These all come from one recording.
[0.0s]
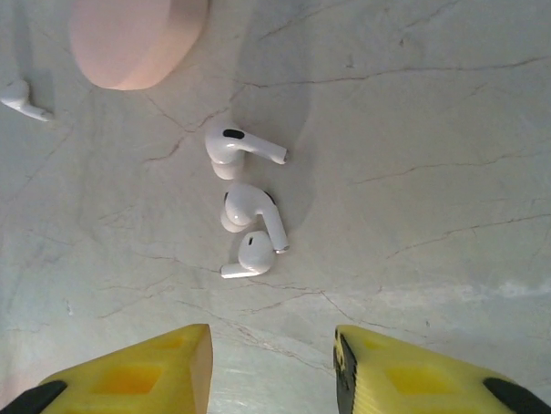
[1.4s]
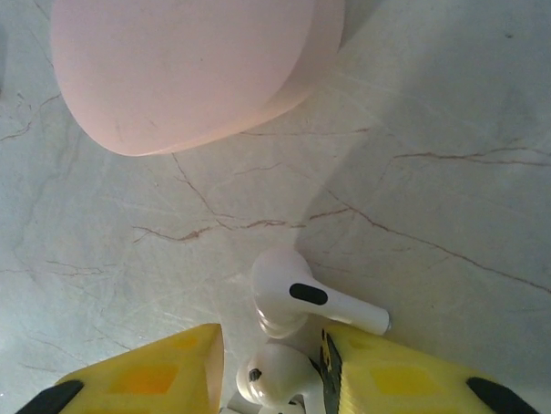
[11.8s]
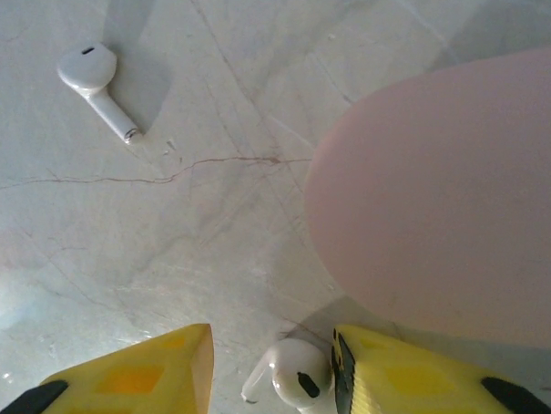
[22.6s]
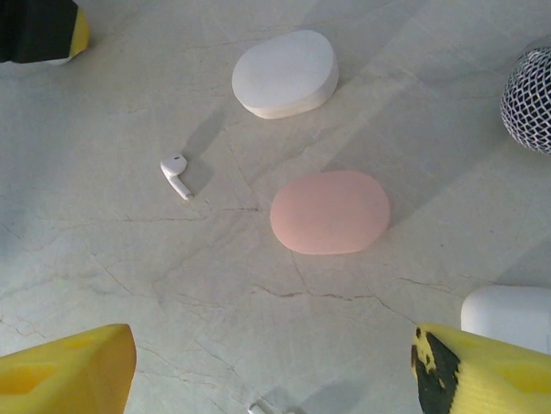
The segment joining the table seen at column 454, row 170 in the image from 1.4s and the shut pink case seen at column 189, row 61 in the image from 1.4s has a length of 5.3 cm.
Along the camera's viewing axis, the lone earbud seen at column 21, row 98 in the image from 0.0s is 19.2 cm out.
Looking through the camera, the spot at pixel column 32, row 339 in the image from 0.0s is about 28.1 cm away.
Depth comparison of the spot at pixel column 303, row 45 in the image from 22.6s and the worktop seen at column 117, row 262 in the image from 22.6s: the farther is the worktop seen at column 117, row 262 in the image from 22.6s.
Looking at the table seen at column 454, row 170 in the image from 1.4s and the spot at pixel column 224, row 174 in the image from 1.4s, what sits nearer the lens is the table seen at column 454, row 170 in the image from 1.4s.
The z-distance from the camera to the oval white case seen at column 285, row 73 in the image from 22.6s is 19.2 cm.
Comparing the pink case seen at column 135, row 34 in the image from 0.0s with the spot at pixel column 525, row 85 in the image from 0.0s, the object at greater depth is the pink case seen at column 135, row 34 in the image from 0.0s.
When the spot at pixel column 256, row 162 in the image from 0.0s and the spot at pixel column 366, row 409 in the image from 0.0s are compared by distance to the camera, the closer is the spot at pixel column 366, row 409 in the image from 0.0s.
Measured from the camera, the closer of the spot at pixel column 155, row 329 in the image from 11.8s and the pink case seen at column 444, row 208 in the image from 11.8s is the pink case seen at column 444, row 208 in the image from 11.8s.
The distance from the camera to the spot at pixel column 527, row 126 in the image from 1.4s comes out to 6.4 cm.
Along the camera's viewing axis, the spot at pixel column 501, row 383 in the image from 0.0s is 6.2 cm out.
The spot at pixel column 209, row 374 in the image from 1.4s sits 7.4 cm from the camera.
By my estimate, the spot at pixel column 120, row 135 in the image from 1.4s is 7.1 cm from the camera.
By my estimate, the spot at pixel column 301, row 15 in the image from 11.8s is 7.9 cm from the camera.
